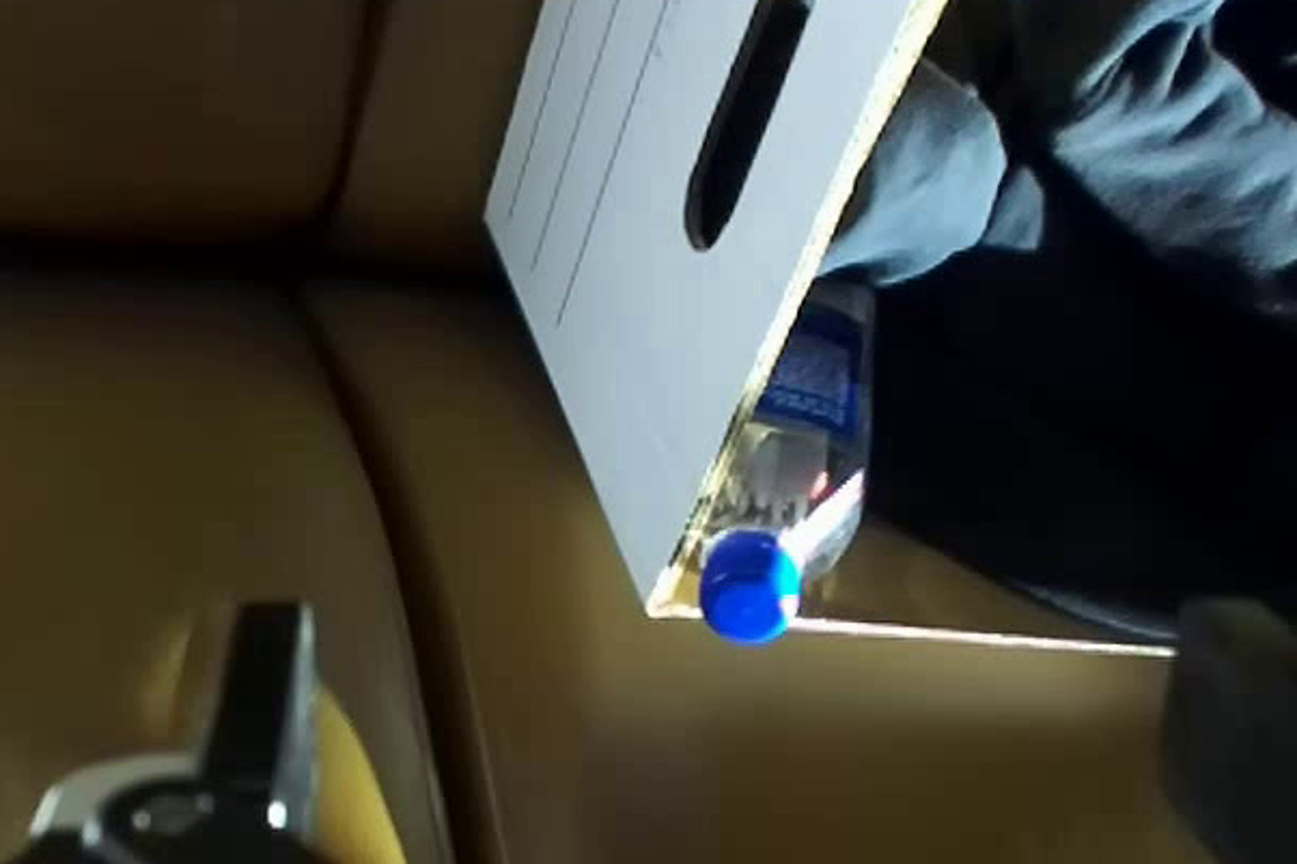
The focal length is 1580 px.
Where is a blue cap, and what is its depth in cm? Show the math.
Location: (746, 565)
Endpoints: (748, 531), (748, 643)
Span in pixels = 643 − 531 = 112 px
True span ≈ 4.0 cm
Distance from the camera = focal length × true span ÷ span in pixels = 1580 × 4.0 ÷ 112 = 56.4 cm
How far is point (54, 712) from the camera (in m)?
0.49
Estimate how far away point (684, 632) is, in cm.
61.4
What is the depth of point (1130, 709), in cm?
62.5
